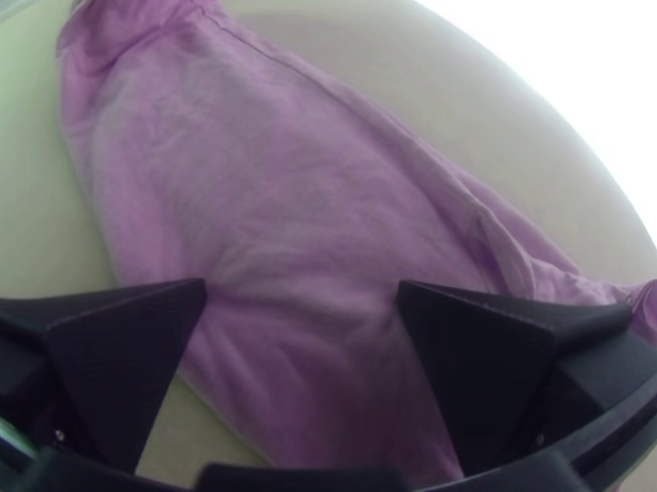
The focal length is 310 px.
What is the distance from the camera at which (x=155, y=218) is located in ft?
0.34

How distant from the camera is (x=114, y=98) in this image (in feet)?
0.38

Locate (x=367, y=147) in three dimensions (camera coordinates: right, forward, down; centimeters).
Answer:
(1.7, 12.9, -4.2)

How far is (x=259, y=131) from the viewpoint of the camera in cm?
12.2

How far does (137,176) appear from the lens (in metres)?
0.11

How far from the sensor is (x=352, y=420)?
0.299 ft

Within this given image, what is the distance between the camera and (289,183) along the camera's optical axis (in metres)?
0.12

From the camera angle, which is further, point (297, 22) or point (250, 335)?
point (297, 22)

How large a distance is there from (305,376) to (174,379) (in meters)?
0.04

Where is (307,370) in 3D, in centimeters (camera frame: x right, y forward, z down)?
(-0.6, 9.4, 4.0)

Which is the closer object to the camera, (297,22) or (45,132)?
(45,132)

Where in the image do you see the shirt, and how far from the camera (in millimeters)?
(276, 182), 116 millimeters

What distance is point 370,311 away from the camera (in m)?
0.10

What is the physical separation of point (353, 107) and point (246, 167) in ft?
0.20

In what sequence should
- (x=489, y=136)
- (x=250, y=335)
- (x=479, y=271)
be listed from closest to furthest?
(x=250, y=335) < (x=479, y=271) < (x=489, y=136)

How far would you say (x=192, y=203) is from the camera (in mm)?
107

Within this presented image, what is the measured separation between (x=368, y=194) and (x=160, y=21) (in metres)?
0.18

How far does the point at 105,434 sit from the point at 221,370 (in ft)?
0.15
